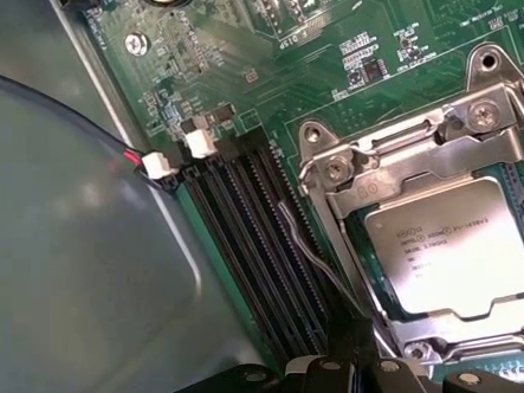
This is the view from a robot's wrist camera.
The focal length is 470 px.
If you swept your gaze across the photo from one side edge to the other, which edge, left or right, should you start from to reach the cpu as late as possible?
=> left
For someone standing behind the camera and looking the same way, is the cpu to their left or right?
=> right
